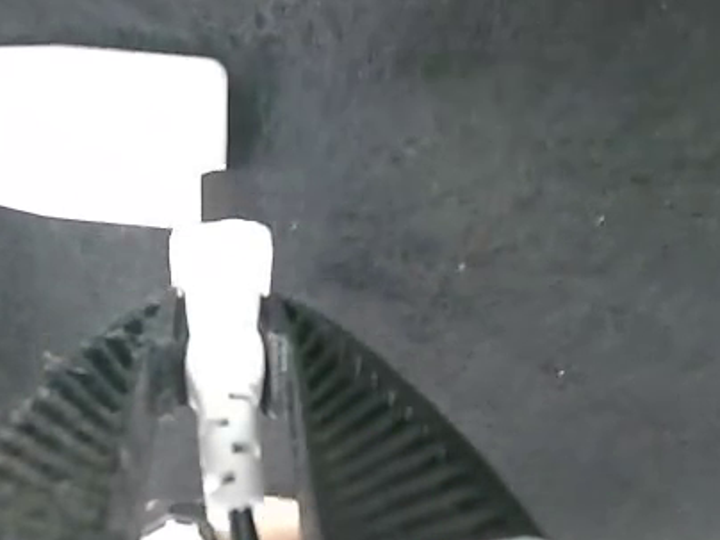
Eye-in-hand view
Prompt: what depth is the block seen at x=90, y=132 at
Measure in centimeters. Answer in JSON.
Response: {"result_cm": 14.6}

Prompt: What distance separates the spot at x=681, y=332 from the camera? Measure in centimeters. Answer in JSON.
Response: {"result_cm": 20.7}

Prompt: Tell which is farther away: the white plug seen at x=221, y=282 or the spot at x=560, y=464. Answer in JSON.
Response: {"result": "spot at x=560, y=464"}

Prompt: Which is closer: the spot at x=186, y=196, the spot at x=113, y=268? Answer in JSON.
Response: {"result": "spot at x=186, y=196"}

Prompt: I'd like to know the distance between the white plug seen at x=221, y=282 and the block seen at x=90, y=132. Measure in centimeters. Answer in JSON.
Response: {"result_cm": 4.4}

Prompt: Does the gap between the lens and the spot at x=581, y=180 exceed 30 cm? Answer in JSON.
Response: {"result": false}

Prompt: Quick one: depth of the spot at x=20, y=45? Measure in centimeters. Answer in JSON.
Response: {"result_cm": 15.0}

